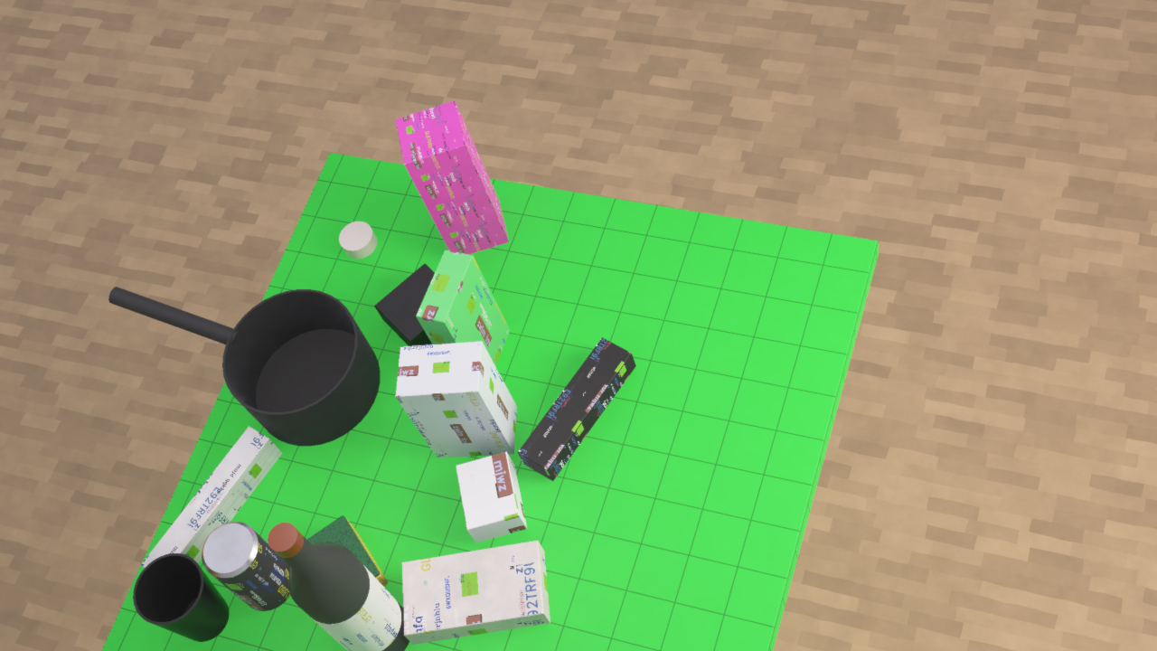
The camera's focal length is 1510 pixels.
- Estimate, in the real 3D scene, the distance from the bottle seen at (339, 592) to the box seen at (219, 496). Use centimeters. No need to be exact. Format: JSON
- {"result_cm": 33}
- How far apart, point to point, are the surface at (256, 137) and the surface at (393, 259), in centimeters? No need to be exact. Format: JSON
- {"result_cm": 148}
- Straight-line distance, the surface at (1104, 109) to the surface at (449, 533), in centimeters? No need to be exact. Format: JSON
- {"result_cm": 178}
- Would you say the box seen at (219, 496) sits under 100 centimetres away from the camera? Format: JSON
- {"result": false}
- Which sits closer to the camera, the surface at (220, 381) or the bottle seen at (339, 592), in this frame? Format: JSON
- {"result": "bottle seen at (339, 592)"}
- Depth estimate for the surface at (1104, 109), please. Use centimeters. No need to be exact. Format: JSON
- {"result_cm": 293}
